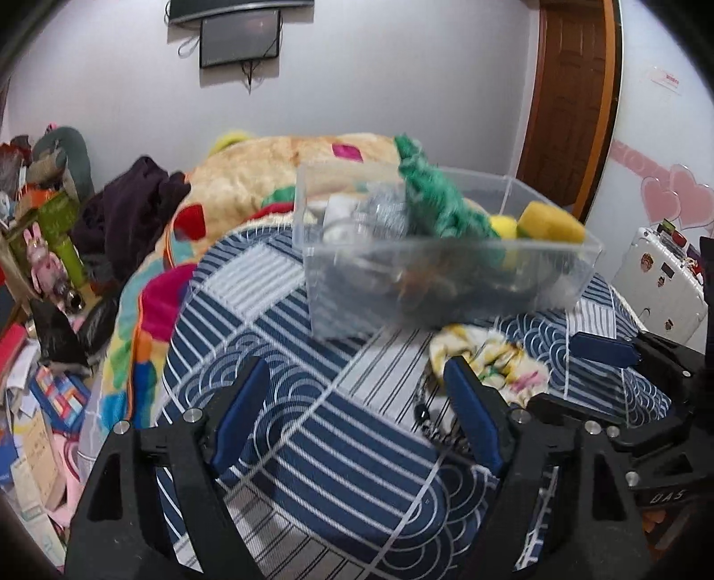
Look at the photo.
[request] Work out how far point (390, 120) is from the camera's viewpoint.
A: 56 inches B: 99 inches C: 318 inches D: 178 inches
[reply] A
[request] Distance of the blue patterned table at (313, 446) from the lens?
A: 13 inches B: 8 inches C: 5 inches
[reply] C
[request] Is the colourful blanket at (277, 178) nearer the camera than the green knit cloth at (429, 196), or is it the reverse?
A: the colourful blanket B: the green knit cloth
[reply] B
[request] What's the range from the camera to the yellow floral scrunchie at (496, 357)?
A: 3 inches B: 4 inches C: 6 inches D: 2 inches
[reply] C
